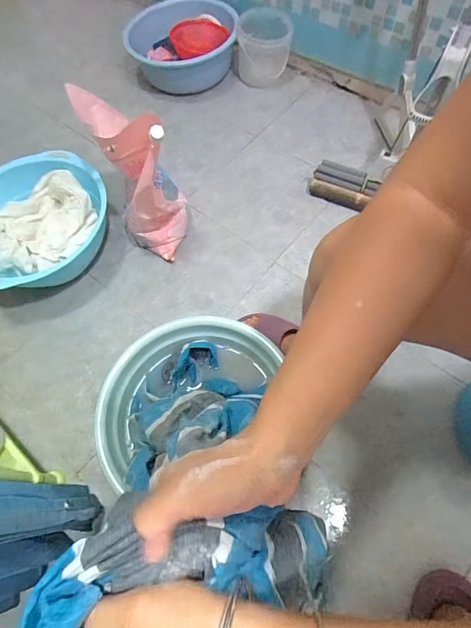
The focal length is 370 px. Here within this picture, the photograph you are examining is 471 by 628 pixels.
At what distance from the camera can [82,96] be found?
2.327ft

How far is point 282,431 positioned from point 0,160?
4.634ft

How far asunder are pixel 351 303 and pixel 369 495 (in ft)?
1.79

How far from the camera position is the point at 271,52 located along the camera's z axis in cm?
115.2

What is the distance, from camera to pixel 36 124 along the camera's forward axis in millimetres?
1199

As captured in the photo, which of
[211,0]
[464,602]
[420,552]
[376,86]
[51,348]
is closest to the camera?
[464,602]

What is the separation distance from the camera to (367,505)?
647 mm

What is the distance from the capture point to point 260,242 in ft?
3.00

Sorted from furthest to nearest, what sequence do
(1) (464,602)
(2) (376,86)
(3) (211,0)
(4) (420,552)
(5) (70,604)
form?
(3) (211,0) > (2) (376,86) > (4) (420,552) > (1) (464,602) > (5) (70,604)

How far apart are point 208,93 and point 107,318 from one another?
84.2 cm

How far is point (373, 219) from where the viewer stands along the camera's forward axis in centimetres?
25.7

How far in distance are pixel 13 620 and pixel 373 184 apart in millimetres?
1132

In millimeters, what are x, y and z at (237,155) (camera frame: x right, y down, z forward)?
(5, -455, 1069)

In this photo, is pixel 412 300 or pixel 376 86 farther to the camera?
pixel 376 86

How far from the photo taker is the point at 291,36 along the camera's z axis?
1.13m

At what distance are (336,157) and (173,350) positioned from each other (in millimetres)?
724

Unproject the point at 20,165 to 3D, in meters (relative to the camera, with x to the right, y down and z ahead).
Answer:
(-0.516, -0.355, 0.896)

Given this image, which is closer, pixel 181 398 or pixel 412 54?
pixel 181 398

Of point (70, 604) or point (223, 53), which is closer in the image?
point (70, 604)

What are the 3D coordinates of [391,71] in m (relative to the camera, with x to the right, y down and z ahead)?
(0.438, -0.678, 1.046)

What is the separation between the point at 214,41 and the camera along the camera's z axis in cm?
118.0

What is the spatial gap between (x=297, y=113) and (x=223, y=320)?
779mm

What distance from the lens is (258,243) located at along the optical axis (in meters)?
0.91
